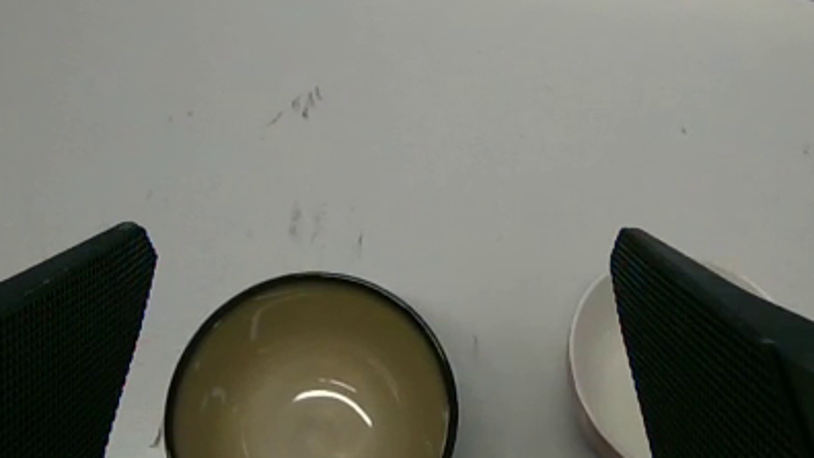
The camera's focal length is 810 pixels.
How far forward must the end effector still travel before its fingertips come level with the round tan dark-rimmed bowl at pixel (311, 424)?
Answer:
6.1 centimeters
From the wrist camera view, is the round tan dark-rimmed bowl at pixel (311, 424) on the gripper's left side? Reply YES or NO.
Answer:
YES
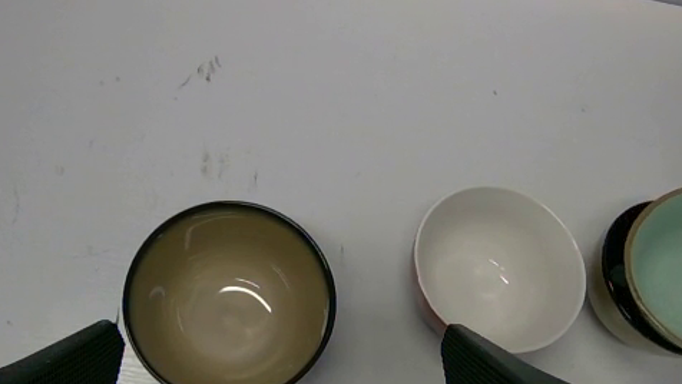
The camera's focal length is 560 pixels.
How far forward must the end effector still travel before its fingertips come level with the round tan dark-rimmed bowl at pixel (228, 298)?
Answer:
14.2 centimeters
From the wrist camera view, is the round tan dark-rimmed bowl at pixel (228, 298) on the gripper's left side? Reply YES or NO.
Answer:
YES
